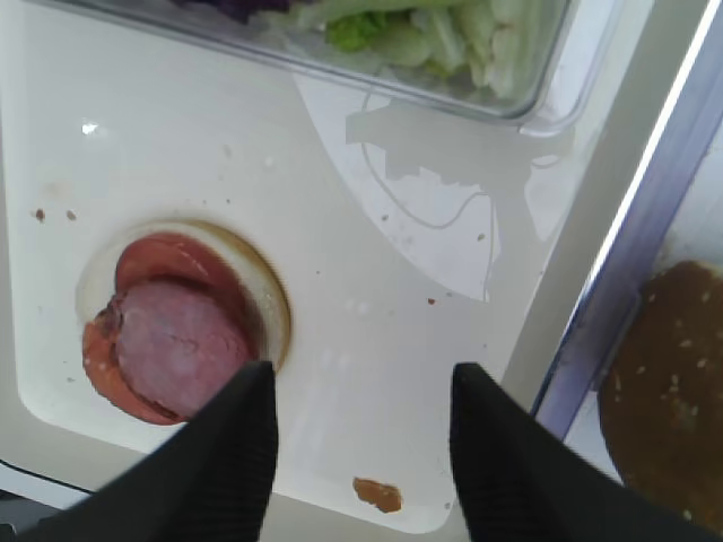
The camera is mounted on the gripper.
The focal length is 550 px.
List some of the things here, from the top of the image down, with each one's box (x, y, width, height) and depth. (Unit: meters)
1. clear plastic container: [43, 0, 578, 136], 0.185 m
2. white plastic tray: [0, 0, 627, 533], 0.221 m
3. clear plastic container: [535, 7, 188, 526], 0.172 m
4. green lettuce: [325, 11, 64, 41], 0.168 m
5. green lettuce: [371, 19, 61, 48], 0.163 m
6. brown round patty: [599, 262, 124, 270], 0.161 m

